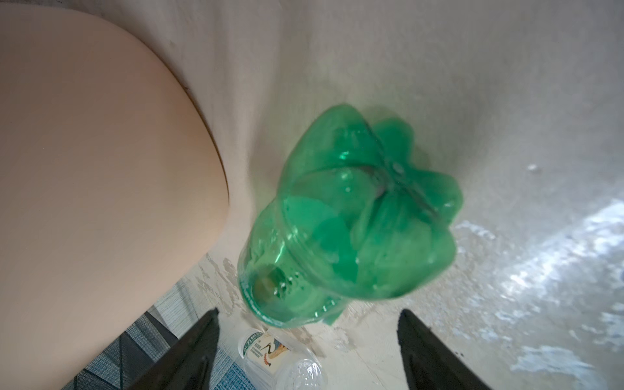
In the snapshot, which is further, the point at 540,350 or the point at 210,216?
the point at 210,216

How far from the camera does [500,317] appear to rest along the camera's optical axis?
108mm

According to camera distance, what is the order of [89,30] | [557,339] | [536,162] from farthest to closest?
[89,30] > [557,339] > [536,162]

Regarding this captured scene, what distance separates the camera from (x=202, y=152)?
6.17 inches

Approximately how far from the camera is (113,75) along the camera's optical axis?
122 millimetres

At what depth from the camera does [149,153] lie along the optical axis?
0.128 metres

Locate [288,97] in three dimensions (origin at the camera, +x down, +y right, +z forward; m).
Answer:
(-0.047, -0.011, 0.114)

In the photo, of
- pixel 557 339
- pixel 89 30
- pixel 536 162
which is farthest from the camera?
pixel 89 30

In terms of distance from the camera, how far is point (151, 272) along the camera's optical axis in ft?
0.450

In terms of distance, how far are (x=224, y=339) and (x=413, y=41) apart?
74.9cm

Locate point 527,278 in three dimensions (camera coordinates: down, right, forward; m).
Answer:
(0.034, 0.093, 0.092)

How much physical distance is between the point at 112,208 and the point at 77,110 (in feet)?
0.154

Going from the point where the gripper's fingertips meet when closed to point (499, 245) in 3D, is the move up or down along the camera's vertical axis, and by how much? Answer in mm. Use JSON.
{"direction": "up", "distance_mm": 30}

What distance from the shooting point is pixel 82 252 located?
4.14 inches

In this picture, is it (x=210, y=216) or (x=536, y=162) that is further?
(x=210, y=216)

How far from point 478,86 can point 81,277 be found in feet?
0.603

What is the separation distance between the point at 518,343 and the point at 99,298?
21.5 cm

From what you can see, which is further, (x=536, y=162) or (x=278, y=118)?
(x=278, y=118)

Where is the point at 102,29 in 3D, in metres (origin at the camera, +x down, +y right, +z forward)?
(-0.092, -0.125, 0.132)

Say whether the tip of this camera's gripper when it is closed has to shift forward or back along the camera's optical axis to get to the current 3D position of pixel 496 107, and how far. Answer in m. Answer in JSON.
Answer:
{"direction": "back", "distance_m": 0.022}

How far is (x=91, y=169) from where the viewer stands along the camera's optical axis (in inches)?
4.24

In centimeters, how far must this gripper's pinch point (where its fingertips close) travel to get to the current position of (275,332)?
25.7

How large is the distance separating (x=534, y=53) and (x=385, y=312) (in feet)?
0.494

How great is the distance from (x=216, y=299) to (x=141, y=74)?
40.4 cm

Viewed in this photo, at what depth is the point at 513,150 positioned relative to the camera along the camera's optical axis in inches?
2.95

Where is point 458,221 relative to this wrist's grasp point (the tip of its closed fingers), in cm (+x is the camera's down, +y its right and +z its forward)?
(-3.9, 6.7, 0.2)

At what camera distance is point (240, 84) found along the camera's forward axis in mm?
127
